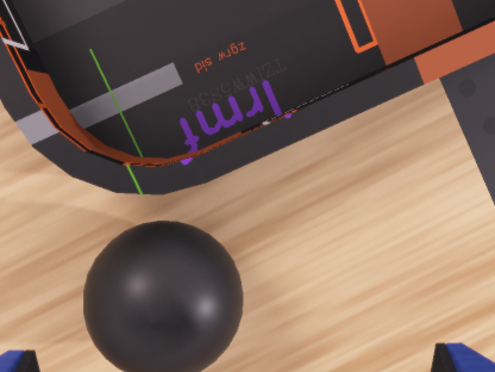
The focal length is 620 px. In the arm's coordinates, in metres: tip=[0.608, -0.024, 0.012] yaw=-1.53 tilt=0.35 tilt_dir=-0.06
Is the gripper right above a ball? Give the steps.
Ball: at (163, 301)
Spot straight below the gripper: (234, 312)
Gap right in the picture ≈ -0.017 m
Gap up in the picture ≈ 0.007 m
Picture right, in the arm's axes = (cos(yaw), sin(yaw)) = (cos(-1.53), sin(-1.53)) = (0.041, -0.999)
Picture up, in the arm's axes = (-sin(yaw), cos(yaw)) = (0.999, 0.041)
Move = gap right × picture right + gap up × picture up = -0.017 × (0.041, -0.999) + 0.007 × (0.999, 0.041) = (0.006, 0.017) m
New position = tip + move = (0.608, -0.024) + (0.006, 0.017) = (0.614, -0.007) m
Distance to move = √(0.006² + 0.017²) = 0.018 m
Lined up (within 0.02 m)? 0.018 < 0.02, so yes
